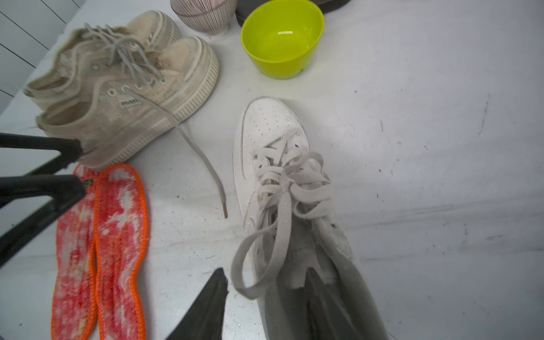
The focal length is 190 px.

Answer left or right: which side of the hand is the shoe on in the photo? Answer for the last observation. left
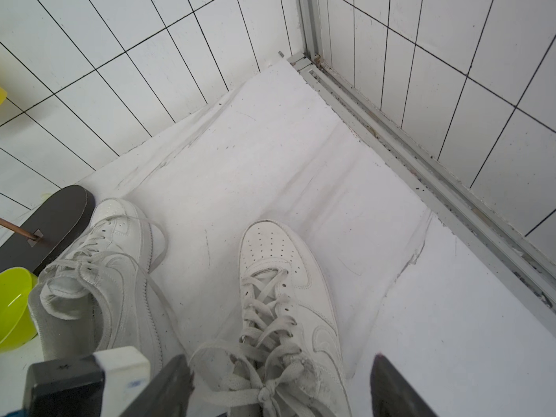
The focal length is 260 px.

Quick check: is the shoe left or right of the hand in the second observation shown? left
